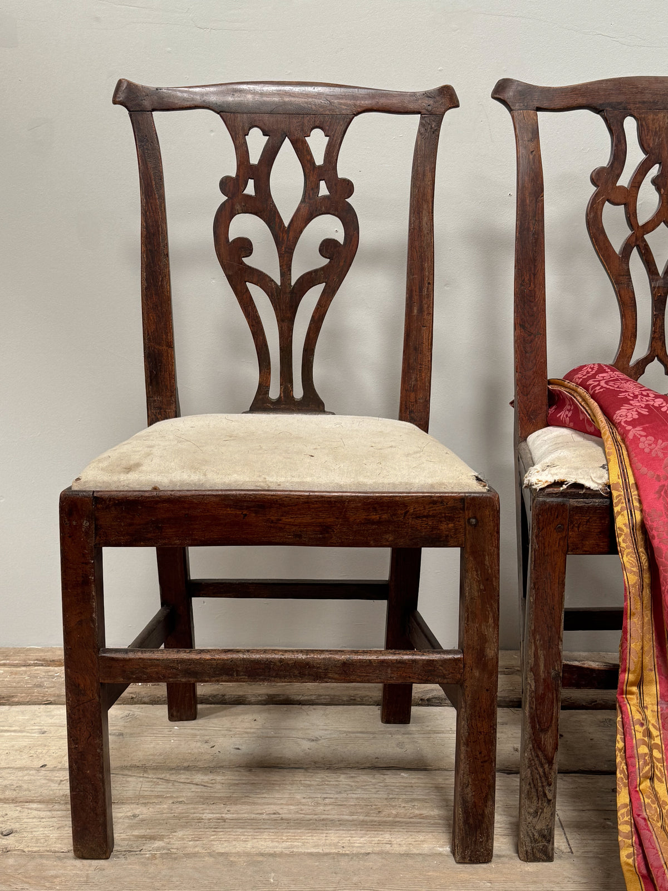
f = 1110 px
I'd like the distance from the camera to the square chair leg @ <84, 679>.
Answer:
4.3ft
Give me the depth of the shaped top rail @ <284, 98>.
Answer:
5.2ft
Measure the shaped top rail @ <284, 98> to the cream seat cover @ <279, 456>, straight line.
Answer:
1.9ft
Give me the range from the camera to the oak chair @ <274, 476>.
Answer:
4.2ft
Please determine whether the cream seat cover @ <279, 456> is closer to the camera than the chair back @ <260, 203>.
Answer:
Yes
